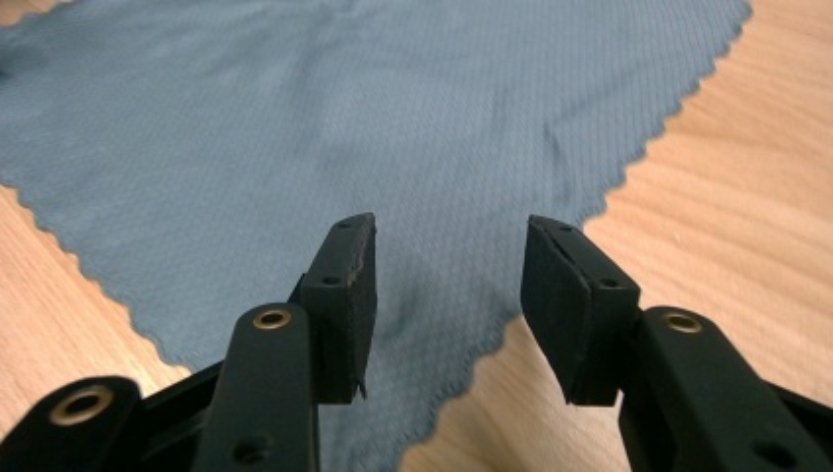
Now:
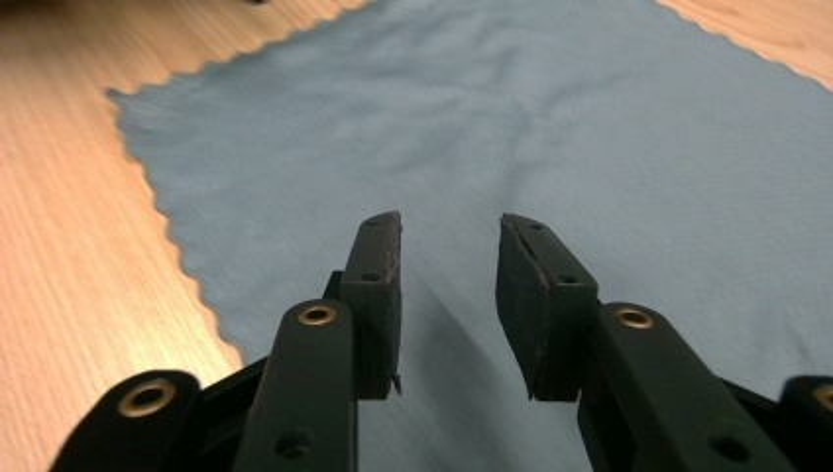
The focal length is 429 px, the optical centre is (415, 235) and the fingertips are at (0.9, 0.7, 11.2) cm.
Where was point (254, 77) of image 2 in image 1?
[74, 21]
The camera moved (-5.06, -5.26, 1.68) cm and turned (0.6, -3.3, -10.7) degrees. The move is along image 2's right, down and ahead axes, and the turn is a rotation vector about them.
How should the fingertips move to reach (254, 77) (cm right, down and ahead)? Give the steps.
In image 1: (74, 21)
Lens distortion: small
Corrected for the turn = (74, 21) rotated by (-0.6, 3.3, 10.7) degrees = (157, -20)
Disparity in x = 157 - 254 = -97 px
Pixels from centre = 157 - 415 = -258 px
Depth = (focal length · move right - pixels from centre · move ahead) / disparity = (429 · (-5.06) - (-258) · 1.68) / (-97) = (-2170.74 - (-433.44)) / (-97) = -1737.3 / (-97) = 17.9 cm
Right of the camera = (x - centre x) · depth / focal length = (254 - 415) · 17.9 / 429 = -6.7 cm
Down from the camera = (y - centre y) · depth / focal length = (77 - 235) · 17.9 / 429 = -6.6 cm
From the fingertips = (right, down, depth) - fingertips = (-6.7, -6.6, 17.9) - (0.9, 0.7, 11.2) = (-7.6, -7.3, 6.7) cm
Between the fingers? no
